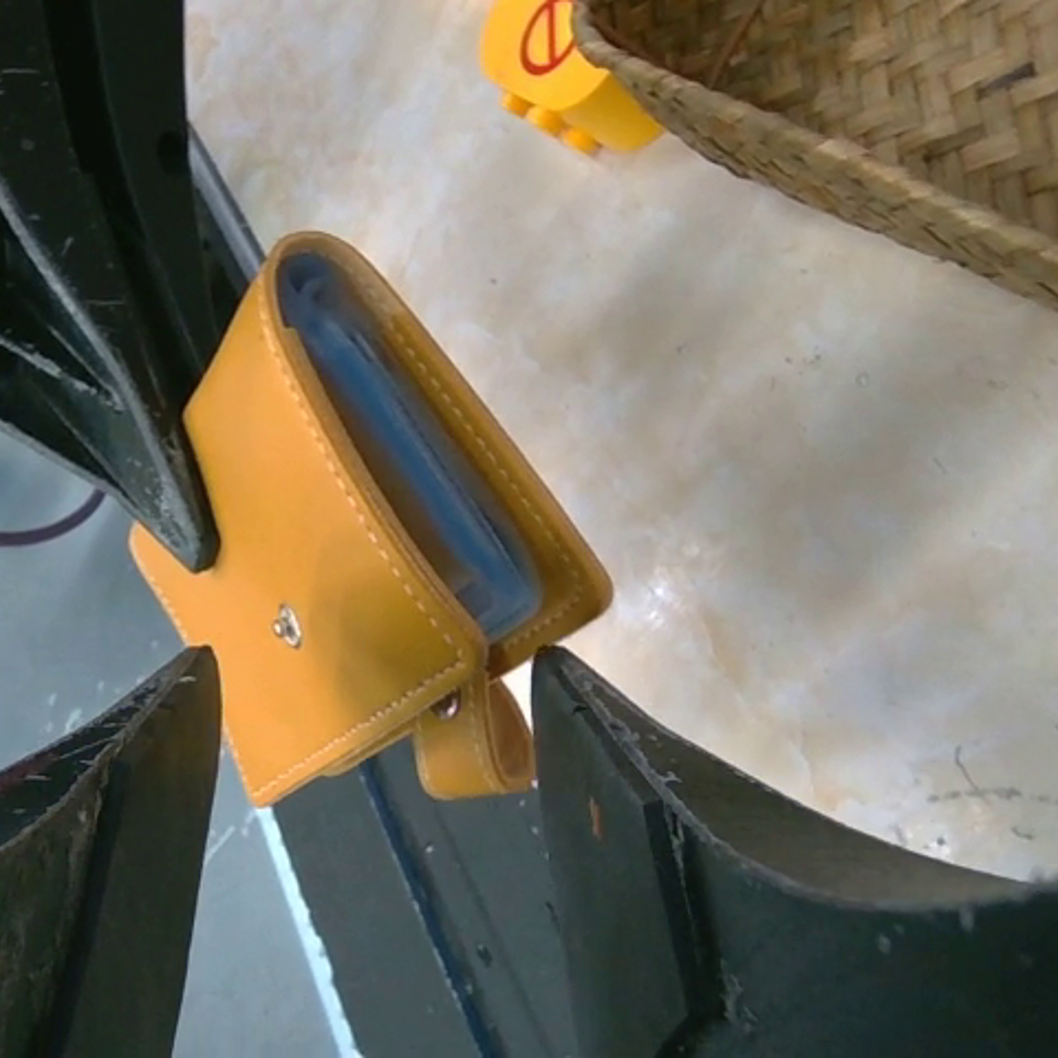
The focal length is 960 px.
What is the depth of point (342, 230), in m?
0.395
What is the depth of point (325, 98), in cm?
41.8
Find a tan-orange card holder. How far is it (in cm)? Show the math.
Location: (340, 629)
Opposite edges: (202, 382), (508, 789)
Span in pixels = sqrt((508 - 202)**2 + (789 - 382)**2) = 509 px
Actual span ~ 9.1 cm
Depth = focal length * actual span / span in pixels = 960 * 9.1 / 509 = 17.2 cm
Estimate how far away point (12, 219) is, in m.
0.172
